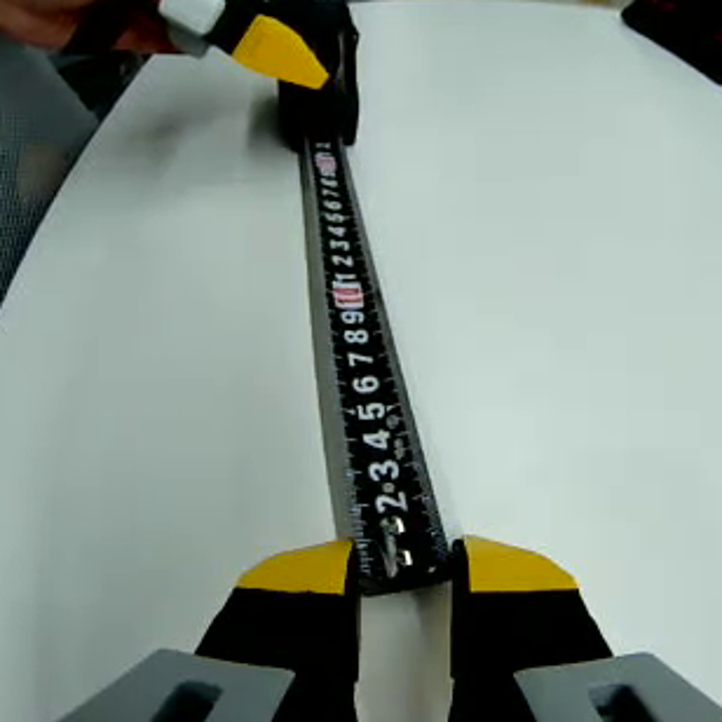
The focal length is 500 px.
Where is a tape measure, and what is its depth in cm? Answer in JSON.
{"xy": [378, 465], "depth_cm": 12.9}
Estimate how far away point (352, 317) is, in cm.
17.2
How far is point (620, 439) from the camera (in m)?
0.152
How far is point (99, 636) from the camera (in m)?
0.100
